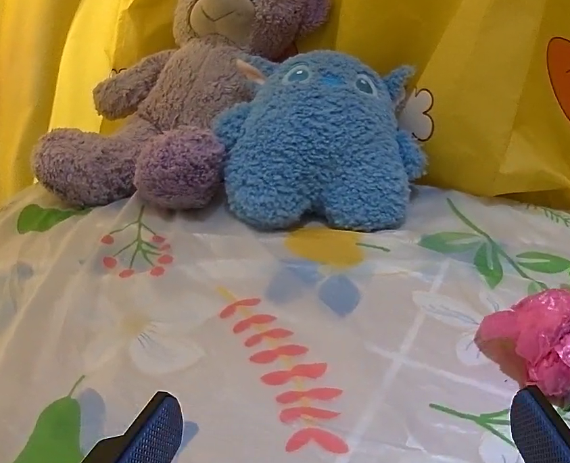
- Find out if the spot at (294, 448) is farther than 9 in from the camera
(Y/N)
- N
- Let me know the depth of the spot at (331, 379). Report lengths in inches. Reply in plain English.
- The spot at (331, 379) sits 8.2 in from the camera.
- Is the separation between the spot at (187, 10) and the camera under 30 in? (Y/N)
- Y
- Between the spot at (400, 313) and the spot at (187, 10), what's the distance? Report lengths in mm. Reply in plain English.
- The estimated distance from the spot at (187, 10) to the spot at (400, 313) is 428 mm.
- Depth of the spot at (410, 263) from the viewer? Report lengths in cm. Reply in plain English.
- In camera coordinates, the spot at (410, 263) has a depth of 30.5 cm.
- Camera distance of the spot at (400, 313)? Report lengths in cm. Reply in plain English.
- From the lens, the spot at (400, 313) is about 25.6 cm away.
